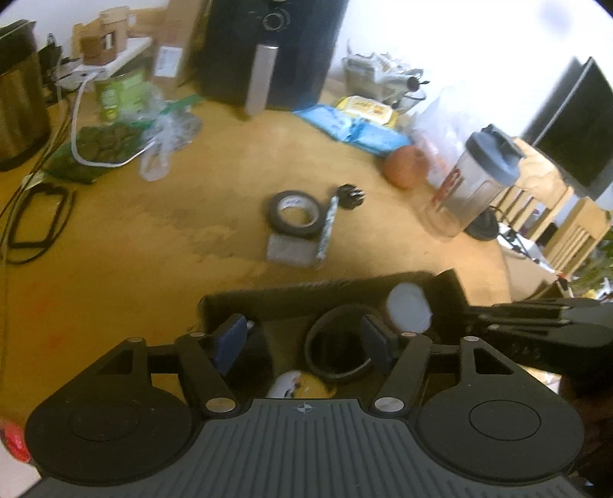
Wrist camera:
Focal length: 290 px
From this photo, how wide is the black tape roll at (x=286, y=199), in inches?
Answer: 2.9
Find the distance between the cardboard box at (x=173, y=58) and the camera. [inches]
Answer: 14.7
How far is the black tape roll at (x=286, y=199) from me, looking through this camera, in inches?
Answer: 14.6
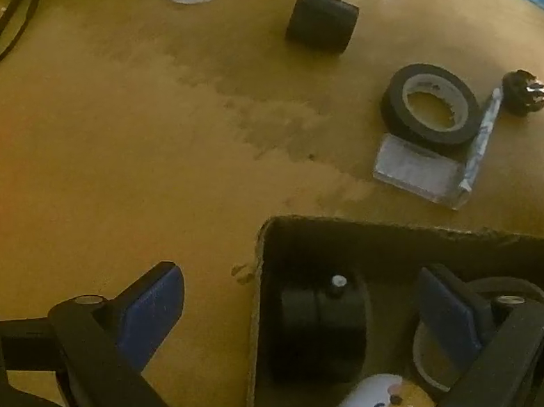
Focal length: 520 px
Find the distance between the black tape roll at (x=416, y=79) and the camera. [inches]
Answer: 14.9
